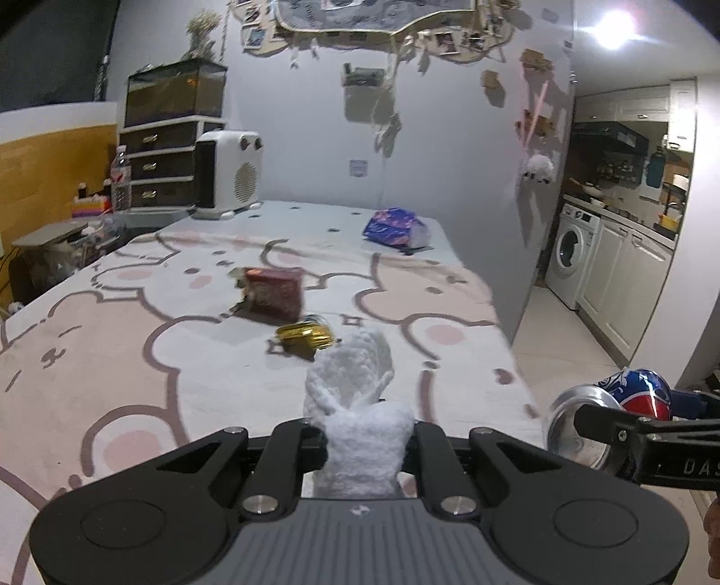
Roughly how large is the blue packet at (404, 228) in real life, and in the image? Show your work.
Real size ≈ 13.1 cm
Edge pixels: (369, 220), (430, 235)
Apparent size = √((430 - 369)² + (235 - 220)²) = 63 px
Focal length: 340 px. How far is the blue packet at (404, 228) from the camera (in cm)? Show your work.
Depth = focal length × real size / apparent size = 340 × 13.1 / 63 = 70.7 cm
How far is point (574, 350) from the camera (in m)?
1.861
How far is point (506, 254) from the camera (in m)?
1.064
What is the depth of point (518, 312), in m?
1.171
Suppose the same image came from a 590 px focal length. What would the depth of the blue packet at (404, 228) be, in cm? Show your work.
Depth = focal length × real size / apparent size = 590 × 13.1 / 63 = 122.7 cm
